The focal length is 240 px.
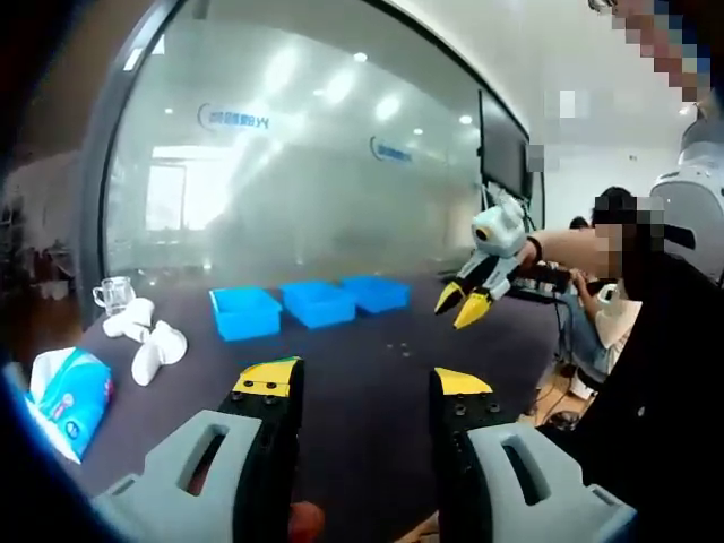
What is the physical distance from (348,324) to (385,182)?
2.016ft

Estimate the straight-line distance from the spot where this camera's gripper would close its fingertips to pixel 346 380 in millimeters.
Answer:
214

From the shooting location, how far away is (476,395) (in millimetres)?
76

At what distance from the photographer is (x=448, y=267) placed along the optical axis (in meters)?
1.232

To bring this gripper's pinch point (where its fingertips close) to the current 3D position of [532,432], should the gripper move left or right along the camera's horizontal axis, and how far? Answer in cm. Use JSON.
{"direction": "right", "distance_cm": 5.5}

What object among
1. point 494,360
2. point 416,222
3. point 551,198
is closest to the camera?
point 494,360

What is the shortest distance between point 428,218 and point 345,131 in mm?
549

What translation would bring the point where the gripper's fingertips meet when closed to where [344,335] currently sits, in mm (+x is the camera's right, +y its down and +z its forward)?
(-46, 89, 341)

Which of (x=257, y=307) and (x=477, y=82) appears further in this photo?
(x=477, y=82)

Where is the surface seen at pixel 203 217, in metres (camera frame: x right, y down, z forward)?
(-0.474, -0.137, 0.559)

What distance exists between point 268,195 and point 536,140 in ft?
8.597

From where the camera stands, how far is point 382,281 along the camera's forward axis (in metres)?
0.666

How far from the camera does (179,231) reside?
51.9 centimetres

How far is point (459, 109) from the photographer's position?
1156 mm

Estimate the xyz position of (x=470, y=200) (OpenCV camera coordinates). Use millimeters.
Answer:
(595, -381, 1287)

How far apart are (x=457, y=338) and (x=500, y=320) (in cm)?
18.3

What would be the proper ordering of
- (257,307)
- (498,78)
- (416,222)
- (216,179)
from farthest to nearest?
1. (498,78)
2. (416,222)
3. (216,179)
4. (257,307)

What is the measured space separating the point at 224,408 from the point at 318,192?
0.769 metres

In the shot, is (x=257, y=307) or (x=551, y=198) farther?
(x=551, y=198)

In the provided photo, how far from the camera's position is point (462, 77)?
1.156 metres

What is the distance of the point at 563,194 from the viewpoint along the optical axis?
1.917 metres

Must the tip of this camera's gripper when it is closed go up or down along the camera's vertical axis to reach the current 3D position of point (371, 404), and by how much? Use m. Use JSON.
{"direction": "down", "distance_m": 0.115}

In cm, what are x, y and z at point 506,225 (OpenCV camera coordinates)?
(20.6, -6.0, 31.4)

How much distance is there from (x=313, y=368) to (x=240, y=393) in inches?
11.03

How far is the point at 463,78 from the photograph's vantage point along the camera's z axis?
1163 mm

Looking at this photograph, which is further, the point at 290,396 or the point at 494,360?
the point at 494,360

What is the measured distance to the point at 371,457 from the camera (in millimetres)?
168
